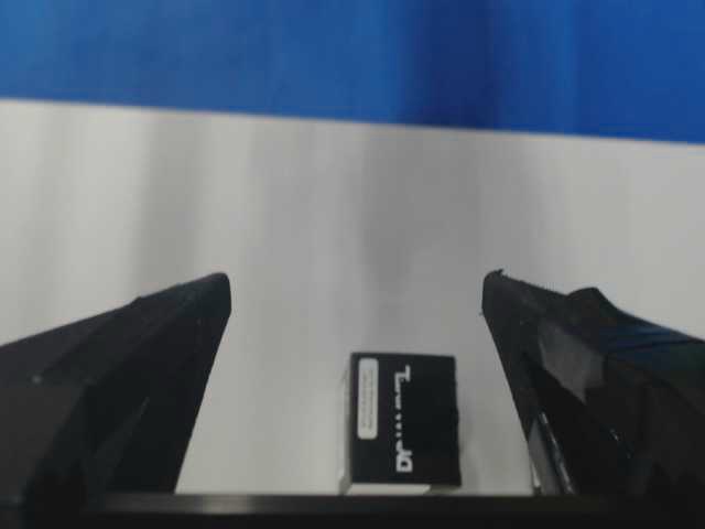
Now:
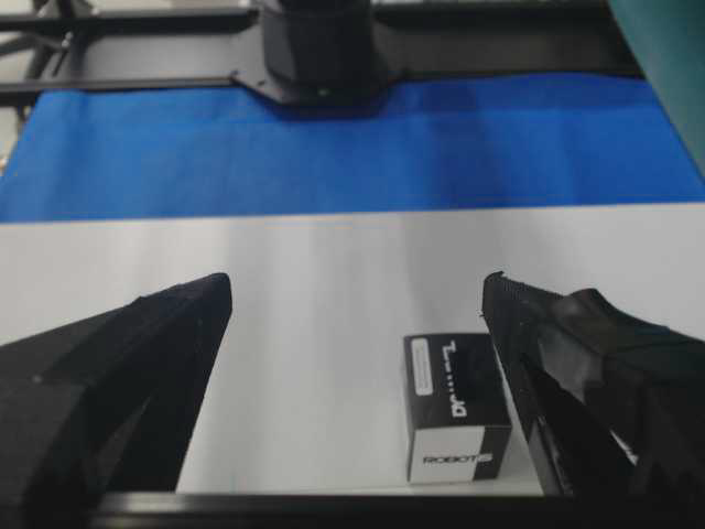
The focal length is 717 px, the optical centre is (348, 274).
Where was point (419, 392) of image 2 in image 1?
[360, 434]
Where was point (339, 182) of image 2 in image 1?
[298, 34]
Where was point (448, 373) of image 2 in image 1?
[398, 410]
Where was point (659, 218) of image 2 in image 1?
[666, 166]
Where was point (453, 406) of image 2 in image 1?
[398, 456]
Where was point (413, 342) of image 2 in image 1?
[361, 362]
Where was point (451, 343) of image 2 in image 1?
[405, 368]
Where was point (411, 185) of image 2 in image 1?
[384, 50]
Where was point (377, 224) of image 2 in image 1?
[336, 140]
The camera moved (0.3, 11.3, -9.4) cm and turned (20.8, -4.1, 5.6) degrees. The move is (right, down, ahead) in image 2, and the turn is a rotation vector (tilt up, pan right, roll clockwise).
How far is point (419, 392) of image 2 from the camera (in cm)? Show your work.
Same point in image 1: (360, 434)
Lens distortion: small
Corrected for the turn = (360, 434) rotated by (-20.8, 4.1, -5.6) degrees = (451, 743)
Parallax in y = 743 - 392 = 351 px
Pixels from centre = 743 - 274 = 469 px
Depth = (focal length × move down - pixels from centre × move ahead) / parallax = (717 × 11.3 - 469 × (-9.4)) / 351 = (8102.1 - (-4408.6)) / 351 = 12510.7 / 351 = 35.6 cm
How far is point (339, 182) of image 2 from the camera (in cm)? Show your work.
Same point in image 1: (298, 34)
Lens distortion: small
Corrected for the turn = (298, 34) rotated by (-20.8, 4.1, -5.6) degrees = (342, 306)
Parallax in y = 306 - 182 = 124 px
Pixels from centre = 306 - 274 = 32 px
Depth = (focal length × move down - pixels from centre × move ahead) / parallax = (717 × 11.3 - 32 × (-9.4)) / 124 = (8102.1 - (-300.8)) / 124 = 8402.9 / 124 = 67.8 cm
